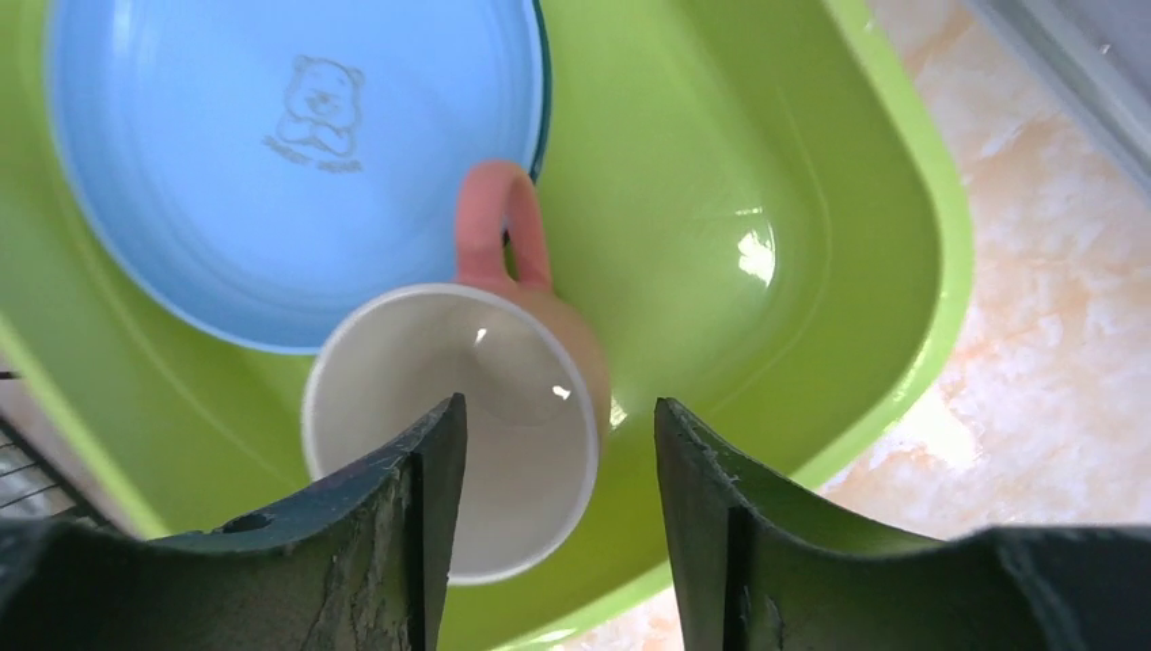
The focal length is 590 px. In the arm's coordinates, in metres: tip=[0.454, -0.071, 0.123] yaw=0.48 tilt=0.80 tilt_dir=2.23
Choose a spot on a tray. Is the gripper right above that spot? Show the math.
Tray: pixel (760, 176)
Spot straight below the gripper: (606, 356)
Offset right in the image ≈ 0.059 m
Offset up in the image ≈ 0.073 m
Image right, in the arm's axes = (cos(yaw), sin(yaw)) = (cos(0.48), sin(0.48)) = (0.887, 0.462)
Image up, in the arm's axes = (-sin(yaw), cos(yaw)) = (-0.462, 0.887)
Move = offset right * image right + offset up * image up = 0.059 * (0.887, 0.462) + 0.073 * (-0.462, 0.887) = (0.019, 0.092) m
New position = tip + move = (0.454, -0.071) + (0.019, 0.092) = (0.473, 0.021) m
Length of the move = sqrt(0.019^2 + 0.092^2) = 0.094 m
Lined up (within 0.02 m)? 0.094 >= 0.02, so no
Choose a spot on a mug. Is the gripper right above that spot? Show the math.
Mug: pixel (519, 437)
Spot straight below the gripper: (606, 356)
Offset right in the image ≈ -0.030 m
Offset up in the image ≈ -0.026 m
Image right, in the arm's axes = (cos(yaw), sin(yaw)) = (cos(0.48), sin(0.48)) = (0.887, 0.462)
Image up, in the arm's axes = (-sin(yaw), cos(yaw)) = (-0.462, 0.887)
Move = offset right * image right + offset up * image up = -0.030 * (0.887, 0.462) + (-0.026) * (-0.462, 0.887) = (-0.015, -0.037) m
New position = tip + move = (0.454, -0.071) + (-0.015, -0.037) = (0.439, -0.108) m
Length of the move = sqrt((-0.015)^2 + (-0.037)^2) = 0.040 m
Lined up (within 0.02 m)? 0.040 >= 0.02, so no
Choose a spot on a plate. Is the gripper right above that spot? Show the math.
Plate: pixel (270, 148)
Spot straight below the gripper: (606, 356)
Offset right in the image ≈ -0.142 m
Offset up in the image ≈ 0.087 m
Image right, in the arm's axes = (cos(yaw), sin(yaw)) = (cos(0.48), sin(0.48)) = (0.887, 0.462)
Image up, in the arm's axes = (-sin(yaw), cos(yaw)) = (-0.462, 0.887)
Move = offset right * image right + offset up * image up = -0.142 * (0.887, 0.462) + 0.087 * (-0.462, 0.887) = (-0.166, 0.012) m
New position = tip + move = (0.454, -0.071) + (-0.166, 0.012) = (0.288, -0.059) m
Length of the move = sqrt((-0.166)^2 + 0.012^2) = 0.166 m
Lined up (within 0.02 m)? 0.166 >= 0.02, so no
